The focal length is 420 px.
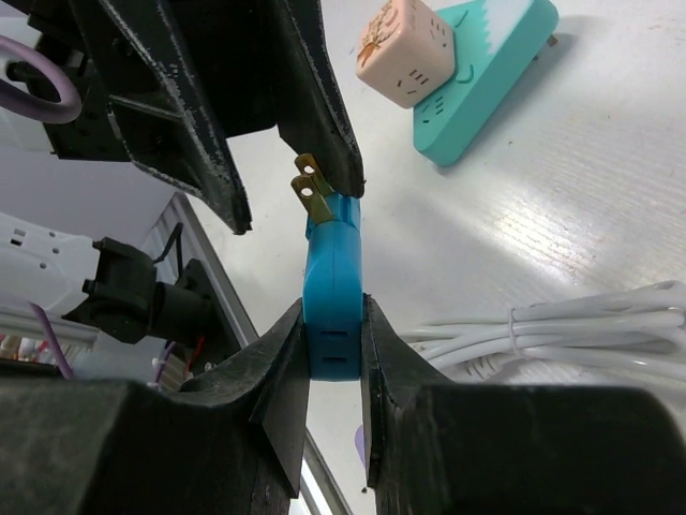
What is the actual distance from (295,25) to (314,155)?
0.04 m

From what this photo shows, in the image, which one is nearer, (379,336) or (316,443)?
(379,336)

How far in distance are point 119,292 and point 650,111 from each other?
1.483 ft

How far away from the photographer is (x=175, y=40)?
4.35 inches

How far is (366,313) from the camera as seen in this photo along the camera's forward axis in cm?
12.8

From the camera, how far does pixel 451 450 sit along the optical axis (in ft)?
0.11

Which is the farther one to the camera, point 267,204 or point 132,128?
point 267,204

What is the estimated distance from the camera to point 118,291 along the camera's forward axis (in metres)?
0.41

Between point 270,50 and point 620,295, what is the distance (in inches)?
7.28

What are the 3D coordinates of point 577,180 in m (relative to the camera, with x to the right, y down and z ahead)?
(0.147, -0.049, 0.273)

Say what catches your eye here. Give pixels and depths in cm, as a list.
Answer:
- teal adapter (489, 75): 30.4 cm
- pinkish cube (407, 48): 30.2 cm
- blue two-prong plug (330, 258): 11.9 cm

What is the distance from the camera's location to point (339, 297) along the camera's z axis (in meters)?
0.11

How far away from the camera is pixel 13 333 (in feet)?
2.07

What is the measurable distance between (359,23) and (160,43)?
1.564 ft

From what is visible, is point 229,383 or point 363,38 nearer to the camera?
point 229,383

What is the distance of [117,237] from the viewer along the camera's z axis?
0.71m

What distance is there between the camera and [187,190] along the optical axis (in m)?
0.14

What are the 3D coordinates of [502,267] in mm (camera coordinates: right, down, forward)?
(103, 8, 287)
